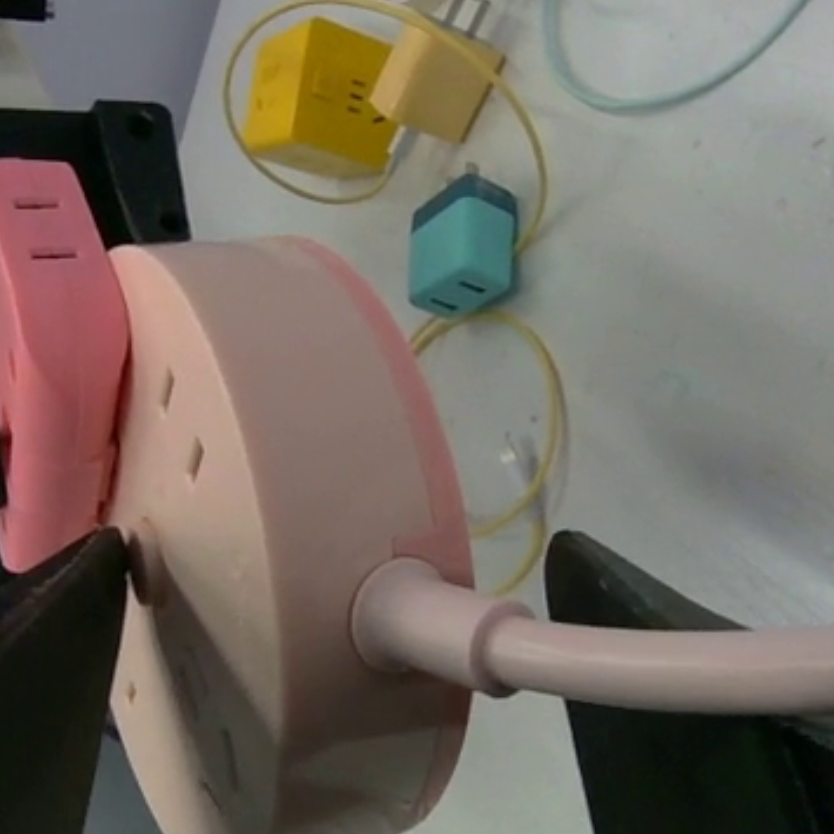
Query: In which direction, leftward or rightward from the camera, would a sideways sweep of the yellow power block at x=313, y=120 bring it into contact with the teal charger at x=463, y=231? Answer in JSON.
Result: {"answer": "rightward"}
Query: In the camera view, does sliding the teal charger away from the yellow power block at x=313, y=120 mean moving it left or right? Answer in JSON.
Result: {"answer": "right"}
